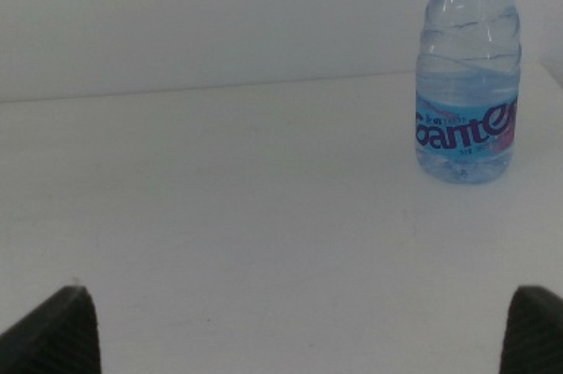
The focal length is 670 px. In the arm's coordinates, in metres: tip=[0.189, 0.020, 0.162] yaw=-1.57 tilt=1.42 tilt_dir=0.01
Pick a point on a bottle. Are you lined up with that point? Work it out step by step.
Bottle: pixel (469, 40)
Going straight down, the gripper lands: below the picture
Error right in the picture: about 0.111 m
Error up in the picture: about 0.299 m
Picture right, in the arm's axes = (cos(yaw), sin(yaw)) = (cos(-1.57), sin(-1.57)) = (0.001, -1.000)
Picture up, in the arm's axes = (-sin(yaw), cos(yaw)) = (1.000, 0.001)
Move = error right * picture right + error up * picture up = 0.111 * (0.001, -1.000) + 0.299 * (1.000, 0.001) = (0.299, -0.111) m
Target = tip + move = (0.189, 0.020) + (0.299, -0.111) = (0.488, -0.091) m
Distance to move = sqrt(0.299^2 + (-0.111)^2) = 0.319 m
Lined up (within 0.02 m)? 0.319 >= 0.02, so no
